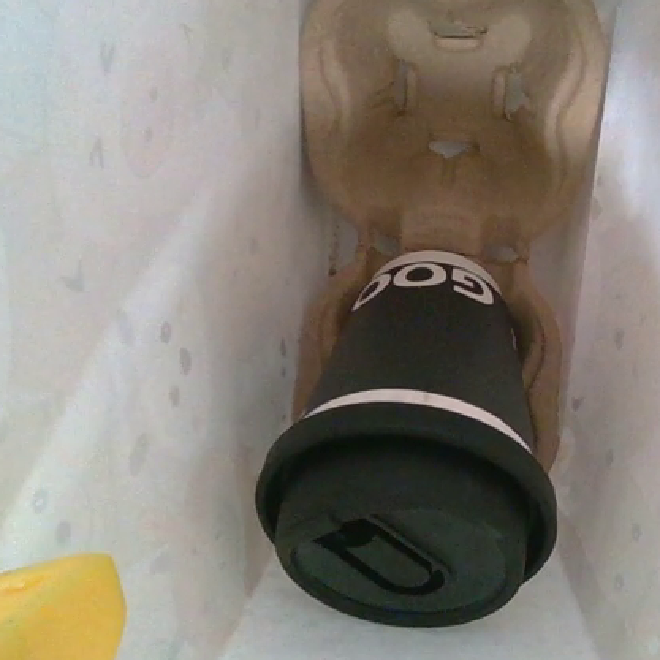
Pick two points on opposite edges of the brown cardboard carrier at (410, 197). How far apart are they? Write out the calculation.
Physical span ~ 9.6 cm
Edges: (320, 186), (565, 217)
Apparent span = sqrt((565 - 320)**2 + (217 - 186)**2) = 247 px
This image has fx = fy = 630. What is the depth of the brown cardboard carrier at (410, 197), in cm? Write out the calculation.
Distance = focal length * physical span / apparent span = 630 * 9.6 / 247 = 24.5 cm
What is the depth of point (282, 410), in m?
0.233
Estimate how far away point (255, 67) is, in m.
0.180
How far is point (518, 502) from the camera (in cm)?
16.7
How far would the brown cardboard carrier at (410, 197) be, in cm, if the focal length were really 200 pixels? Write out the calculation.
Distance = focal length * physical span / apparent span = 200 * 9.6 / 247 = 7.8 cm
